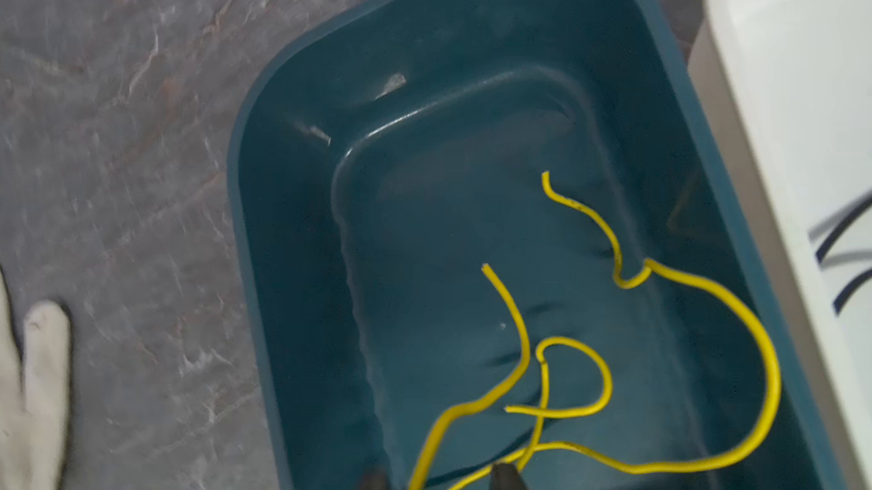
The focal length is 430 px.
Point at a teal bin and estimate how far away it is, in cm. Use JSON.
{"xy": [501, 73], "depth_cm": 20.3}
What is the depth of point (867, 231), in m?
0.163
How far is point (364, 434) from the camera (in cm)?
19.4
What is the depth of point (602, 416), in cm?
18.2
